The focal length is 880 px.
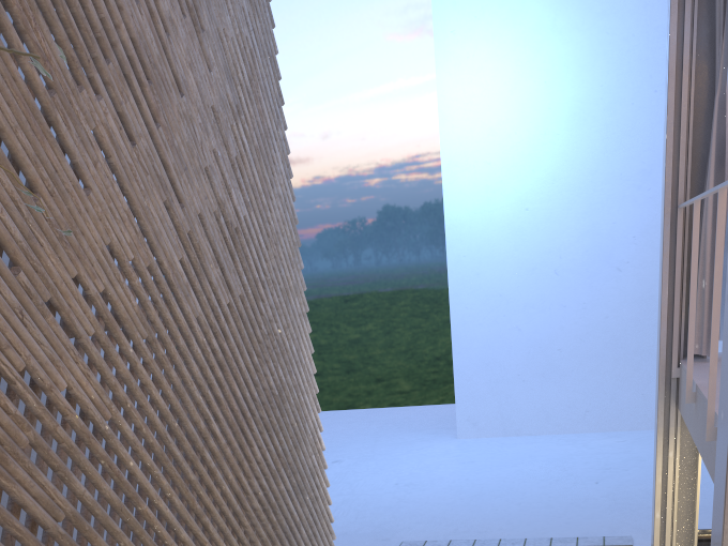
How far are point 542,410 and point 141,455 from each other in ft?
24.0

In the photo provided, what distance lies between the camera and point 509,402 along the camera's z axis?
9.55m

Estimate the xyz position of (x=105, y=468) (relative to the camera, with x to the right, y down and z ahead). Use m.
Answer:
(-0.70, 0.50, 2.43)

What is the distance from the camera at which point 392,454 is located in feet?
30.1

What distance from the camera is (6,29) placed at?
2.39 metres

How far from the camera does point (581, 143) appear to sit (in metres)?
9.36

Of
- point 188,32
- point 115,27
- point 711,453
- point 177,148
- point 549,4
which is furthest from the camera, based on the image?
point 549,4

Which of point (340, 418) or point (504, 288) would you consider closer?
point (504, 288)

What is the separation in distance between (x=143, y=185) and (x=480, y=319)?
22.4 ft

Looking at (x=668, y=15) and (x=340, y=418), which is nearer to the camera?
(x=668, y=15)

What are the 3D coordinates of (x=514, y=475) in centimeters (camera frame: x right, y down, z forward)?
(131, 164, 771)

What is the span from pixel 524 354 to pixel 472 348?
0.54 metres

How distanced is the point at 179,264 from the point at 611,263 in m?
6.74

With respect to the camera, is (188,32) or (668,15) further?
(188,32)

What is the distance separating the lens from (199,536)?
3010mm

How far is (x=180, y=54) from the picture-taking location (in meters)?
3.66

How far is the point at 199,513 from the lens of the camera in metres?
3.05

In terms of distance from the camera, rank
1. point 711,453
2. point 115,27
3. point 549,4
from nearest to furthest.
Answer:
point 711,453 < point 115,27 < point 549,4

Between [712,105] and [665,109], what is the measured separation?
0.48ft

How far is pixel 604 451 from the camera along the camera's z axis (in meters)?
8.38

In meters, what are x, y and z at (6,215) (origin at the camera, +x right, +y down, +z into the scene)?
(-0.77, -0.10, 2.17)

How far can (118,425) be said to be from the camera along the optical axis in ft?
8.38

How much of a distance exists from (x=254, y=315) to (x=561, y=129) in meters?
5.84
